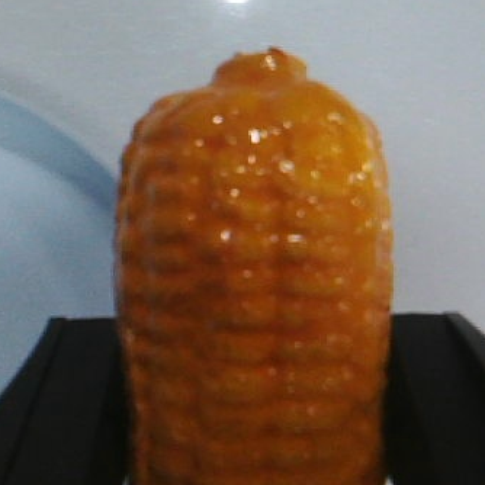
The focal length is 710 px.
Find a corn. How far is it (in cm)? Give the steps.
Pixel: (256, 278)
Opposite edges: (116, 296), (389, 296)
Span in pixels = 389 - 116 = 273 px
Actual span ~ 3.7 cm
Depth = focal length * actual span / span in pixels = 710 * 3.7 / 273 = 9.6 cm
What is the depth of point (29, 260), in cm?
20.2
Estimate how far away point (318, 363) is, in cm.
9.1
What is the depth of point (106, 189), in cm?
20.0
